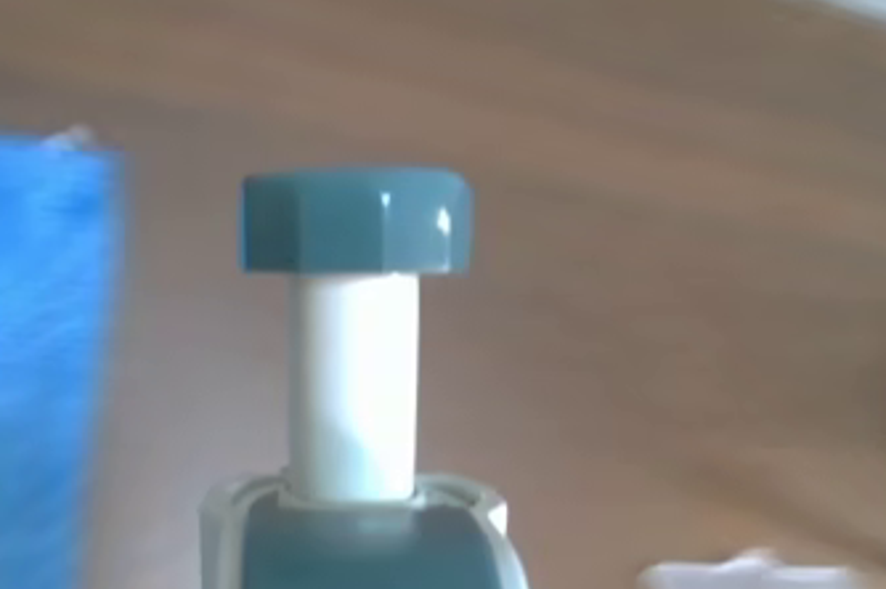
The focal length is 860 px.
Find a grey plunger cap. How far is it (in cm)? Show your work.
Pixel: (356, 224)
Edge pixels: (242, 221), (470, 221)
Apparent size = 470 - 242 = 228 px
Actual size: about 1.9 cm
Distance = focal length * actual size / apparent size = 860 * 1.9 / 228 = 7.2 cm
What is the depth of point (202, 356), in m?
0.36
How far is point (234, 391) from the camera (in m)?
0.36
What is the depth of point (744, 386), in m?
0.45
